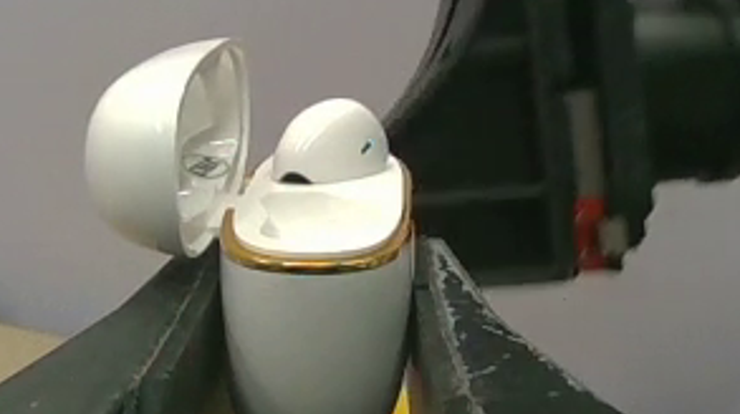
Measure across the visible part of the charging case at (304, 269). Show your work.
Real span ~ 5.0 cm
Edge pixels: (160, 53), (395, 405)
Apparent span = sqrt((395 - 160)**2 + (405 - 53)**2) = 423 px
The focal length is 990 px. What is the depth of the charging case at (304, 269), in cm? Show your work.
Distance = focal length * real span / apparent span = 990 * 5.0 / 423 = 11.7 cm
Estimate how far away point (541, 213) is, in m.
0.26
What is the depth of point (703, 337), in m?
0.76
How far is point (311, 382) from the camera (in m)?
0.11
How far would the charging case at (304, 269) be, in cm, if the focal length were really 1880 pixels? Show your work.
Distance = focal length * real span / apparent span = 1880 * 5.0 / 423 = 22.2 cm
